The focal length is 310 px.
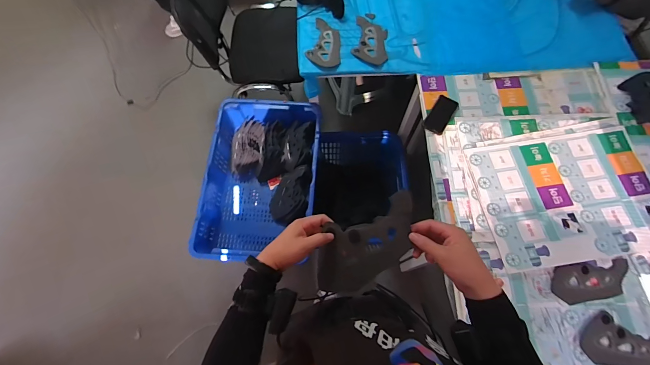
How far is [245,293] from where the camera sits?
51.6cm

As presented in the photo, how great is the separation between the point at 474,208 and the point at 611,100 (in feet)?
2.42

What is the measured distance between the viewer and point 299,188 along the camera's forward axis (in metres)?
1.29

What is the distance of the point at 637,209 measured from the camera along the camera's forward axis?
1.00 metres

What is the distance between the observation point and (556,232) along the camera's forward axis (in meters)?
0.95

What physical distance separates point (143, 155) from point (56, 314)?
90.3 centimetres

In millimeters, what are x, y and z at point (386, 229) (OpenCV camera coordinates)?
(106, 82, 542)

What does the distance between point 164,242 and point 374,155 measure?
51.85 inches

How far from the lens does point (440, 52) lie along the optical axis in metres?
1.16

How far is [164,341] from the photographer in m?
1.69

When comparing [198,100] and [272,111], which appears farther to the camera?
[198,100]

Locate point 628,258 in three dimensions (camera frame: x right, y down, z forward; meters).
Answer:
(0.922, 0.232, 0.954)

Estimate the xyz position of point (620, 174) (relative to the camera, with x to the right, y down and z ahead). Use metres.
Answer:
(0.994, -0.028, 1.054)

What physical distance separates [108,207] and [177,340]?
823mm

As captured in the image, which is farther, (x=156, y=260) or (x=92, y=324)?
(x=156, y=260)

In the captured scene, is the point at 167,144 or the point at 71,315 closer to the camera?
the point at 71,315

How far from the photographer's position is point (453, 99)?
1.10 meters

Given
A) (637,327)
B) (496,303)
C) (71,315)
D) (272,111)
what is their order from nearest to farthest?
(496,303), (637,327), (272,111), (71,315)

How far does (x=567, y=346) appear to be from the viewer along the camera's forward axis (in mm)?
856

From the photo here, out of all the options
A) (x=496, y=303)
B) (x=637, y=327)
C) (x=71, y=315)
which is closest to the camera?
(x=496, y=303)

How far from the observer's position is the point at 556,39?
4.096 ft

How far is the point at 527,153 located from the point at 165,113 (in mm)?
1815

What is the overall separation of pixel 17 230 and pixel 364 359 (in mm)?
2053
